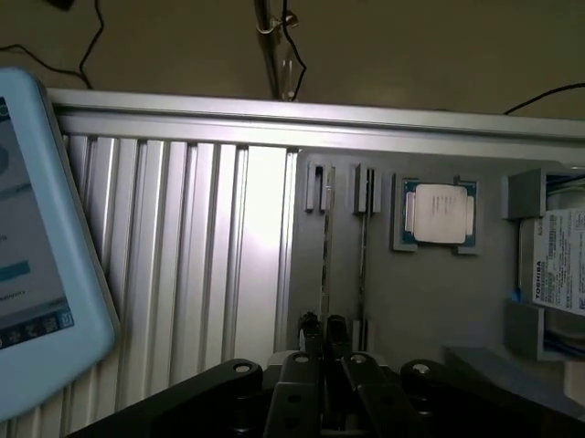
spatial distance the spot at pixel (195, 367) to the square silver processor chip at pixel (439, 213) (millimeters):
214
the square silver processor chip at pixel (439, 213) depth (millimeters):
255
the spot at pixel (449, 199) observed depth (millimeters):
255
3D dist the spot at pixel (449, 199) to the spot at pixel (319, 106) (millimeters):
120
